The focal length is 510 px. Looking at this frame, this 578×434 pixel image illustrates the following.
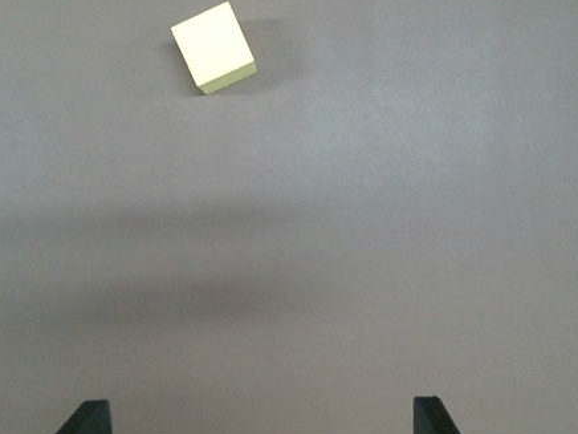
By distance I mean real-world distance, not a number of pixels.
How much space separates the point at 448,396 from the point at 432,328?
83mm

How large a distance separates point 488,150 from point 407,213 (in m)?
0.110

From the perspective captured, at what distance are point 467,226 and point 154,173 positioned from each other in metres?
0.348

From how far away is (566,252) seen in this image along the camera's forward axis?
56.3cm

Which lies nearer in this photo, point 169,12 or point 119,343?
point 169,12

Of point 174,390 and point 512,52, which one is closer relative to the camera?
point 512,52

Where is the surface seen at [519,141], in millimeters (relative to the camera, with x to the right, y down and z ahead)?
(250, -82, 552)

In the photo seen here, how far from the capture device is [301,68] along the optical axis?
1.797 feet

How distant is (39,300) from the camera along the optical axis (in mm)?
576

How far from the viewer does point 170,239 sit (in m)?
0.568

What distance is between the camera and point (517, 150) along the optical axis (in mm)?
553

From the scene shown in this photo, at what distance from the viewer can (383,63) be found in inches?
21.50

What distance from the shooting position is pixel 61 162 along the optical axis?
22.08 inches

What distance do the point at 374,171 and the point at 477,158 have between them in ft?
0.373

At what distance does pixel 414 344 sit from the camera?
22.66 inches

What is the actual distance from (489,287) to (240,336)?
284 millimetres

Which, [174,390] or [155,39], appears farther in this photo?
[174,390]

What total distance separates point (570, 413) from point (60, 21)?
0.716 meters

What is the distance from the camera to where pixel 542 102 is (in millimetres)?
547

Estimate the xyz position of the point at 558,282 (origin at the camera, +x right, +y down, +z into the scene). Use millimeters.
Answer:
(302, 73, 566)

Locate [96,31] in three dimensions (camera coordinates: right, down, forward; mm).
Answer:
(-205, -197, 547)
